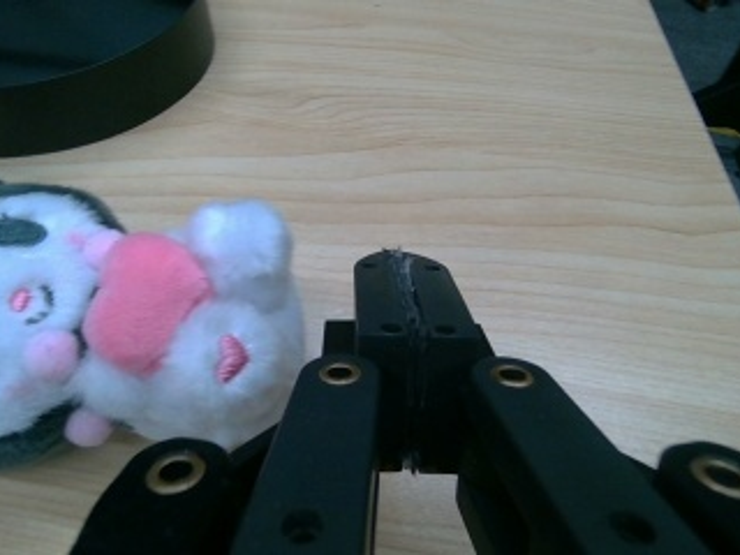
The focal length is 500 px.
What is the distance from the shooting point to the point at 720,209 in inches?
7.66

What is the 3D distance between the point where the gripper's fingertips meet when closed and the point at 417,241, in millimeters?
69

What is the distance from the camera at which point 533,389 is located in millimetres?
71

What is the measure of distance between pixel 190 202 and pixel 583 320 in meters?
0.142

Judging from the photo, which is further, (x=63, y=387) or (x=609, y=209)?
(x=609, y=209)

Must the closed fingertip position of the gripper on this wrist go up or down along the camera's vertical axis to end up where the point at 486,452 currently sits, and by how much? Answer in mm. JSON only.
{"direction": "down", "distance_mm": 17}

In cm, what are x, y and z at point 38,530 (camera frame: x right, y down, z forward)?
(-7.9, 6.1, 11.7)

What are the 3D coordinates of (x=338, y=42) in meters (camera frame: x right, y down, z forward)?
(-0.016, -0.119, 0.254)

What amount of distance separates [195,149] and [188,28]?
0.178ft

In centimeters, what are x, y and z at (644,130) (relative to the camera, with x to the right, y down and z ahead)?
(11.9, -6.4, 22.1)

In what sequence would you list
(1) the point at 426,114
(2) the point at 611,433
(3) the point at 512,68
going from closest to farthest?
(2) the point at 611,433 → (1) the point at 426,114 → (3) the point at 512,68

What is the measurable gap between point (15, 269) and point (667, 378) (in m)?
0.174

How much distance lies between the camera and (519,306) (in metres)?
0.163

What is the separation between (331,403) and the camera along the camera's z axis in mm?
66

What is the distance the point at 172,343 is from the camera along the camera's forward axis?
100 millimetres

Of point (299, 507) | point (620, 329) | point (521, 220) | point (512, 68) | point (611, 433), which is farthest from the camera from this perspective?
point (512, 68)

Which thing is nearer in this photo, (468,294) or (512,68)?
(468,294)

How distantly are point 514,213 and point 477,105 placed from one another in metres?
0.067

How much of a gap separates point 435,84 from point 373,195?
80 mm

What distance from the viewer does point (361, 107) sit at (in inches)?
8.74

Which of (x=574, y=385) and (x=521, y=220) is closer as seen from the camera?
(x=574, y=385)

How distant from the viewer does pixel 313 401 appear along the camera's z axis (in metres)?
0.067

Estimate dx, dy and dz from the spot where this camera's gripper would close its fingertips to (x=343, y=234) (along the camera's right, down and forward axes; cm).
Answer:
(-1.5, -2.1, 6.5)

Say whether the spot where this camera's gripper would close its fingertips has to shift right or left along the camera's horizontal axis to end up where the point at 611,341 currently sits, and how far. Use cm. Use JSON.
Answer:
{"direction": "right", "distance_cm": 6.9}

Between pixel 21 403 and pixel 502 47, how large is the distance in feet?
0.837

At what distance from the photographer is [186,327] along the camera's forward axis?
10.1 centimetres

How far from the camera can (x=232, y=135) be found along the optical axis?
0.678 ft
